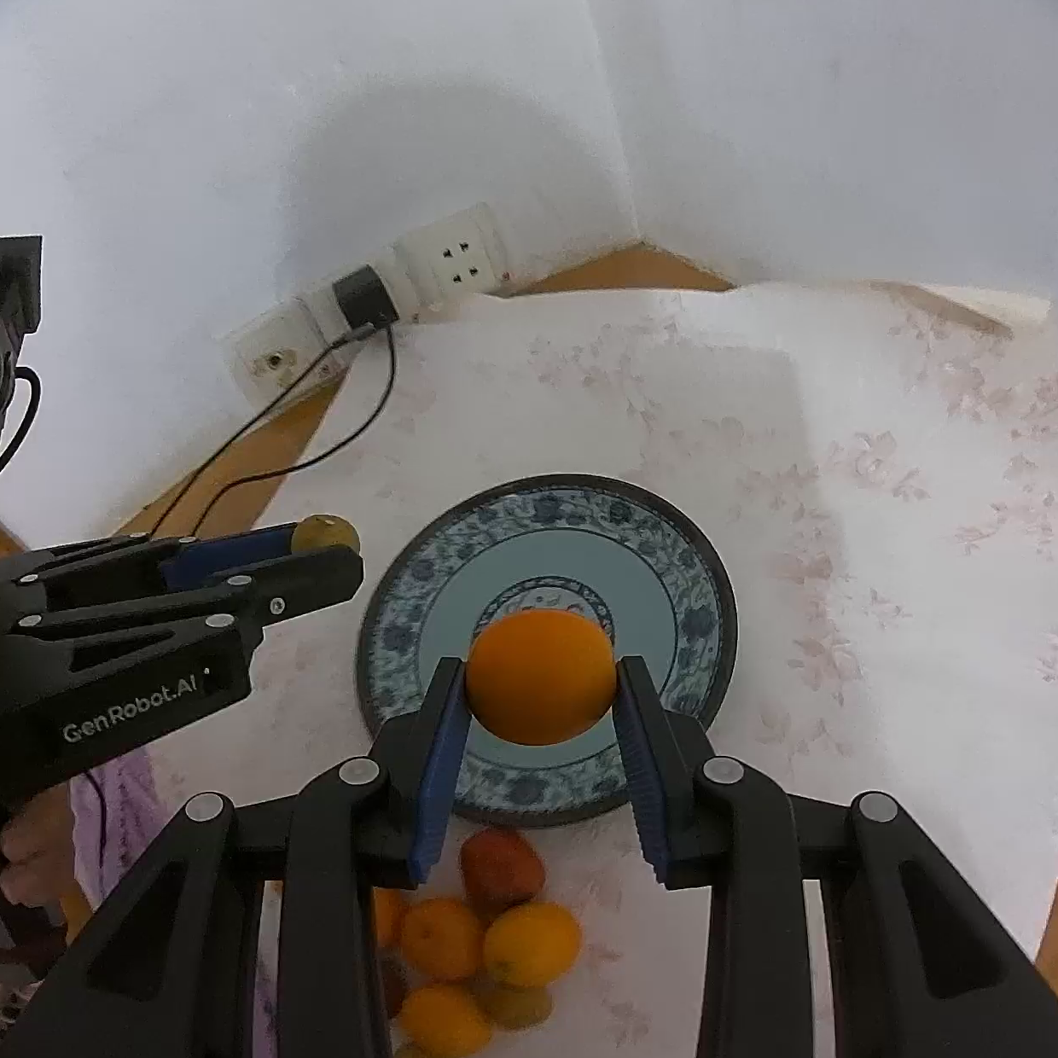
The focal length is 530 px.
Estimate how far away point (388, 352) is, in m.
0.394
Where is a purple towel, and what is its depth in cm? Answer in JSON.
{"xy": [138, 816], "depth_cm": 21.3}
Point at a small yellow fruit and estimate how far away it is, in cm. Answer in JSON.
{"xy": [531, 944], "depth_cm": 13.5}
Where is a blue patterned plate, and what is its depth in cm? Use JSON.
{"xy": [597, 547], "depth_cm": 26.3}
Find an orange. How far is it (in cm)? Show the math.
Position in the image: (541, 671)
Edges: (466, 677), (615, 677)
Apparent size = 615 - 466 = 149 px
Real size ≈ 3.3 cm
Distance = focal length * real size / apparent size = 530 * 3.3 / 149 = 11.7 cm
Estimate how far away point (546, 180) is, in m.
0.403
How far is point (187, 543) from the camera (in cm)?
14.9
